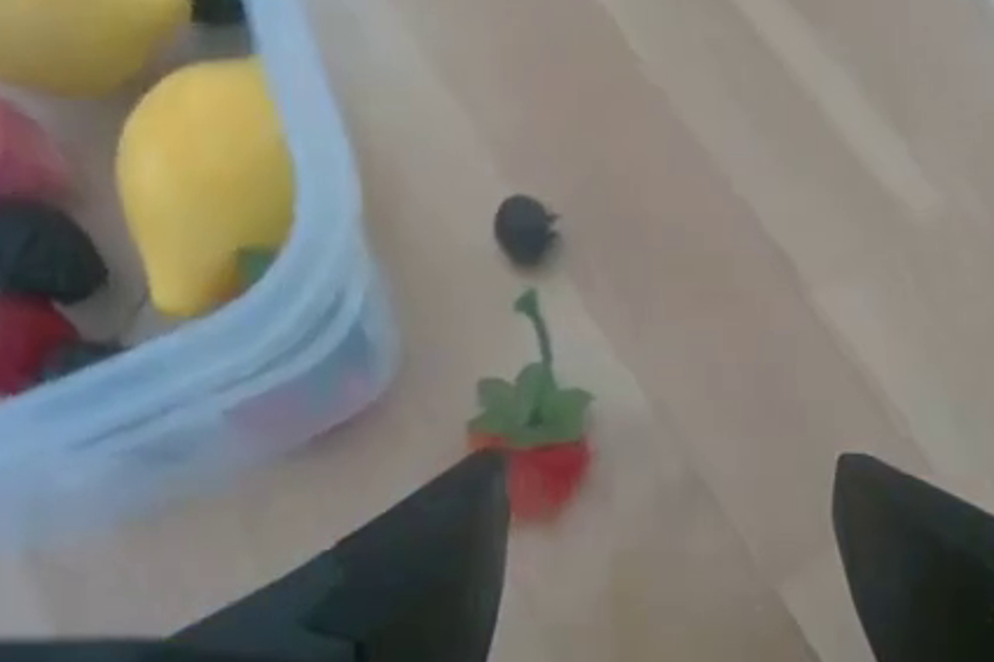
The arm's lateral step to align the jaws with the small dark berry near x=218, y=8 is 12 centimeters left.
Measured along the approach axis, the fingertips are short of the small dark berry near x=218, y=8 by 13 centimeters.
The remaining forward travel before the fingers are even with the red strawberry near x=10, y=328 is 7 centimeters.
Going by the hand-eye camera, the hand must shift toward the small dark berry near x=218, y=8 up.
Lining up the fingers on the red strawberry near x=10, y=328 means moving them 15 centimeters left and 0 centimeters up.
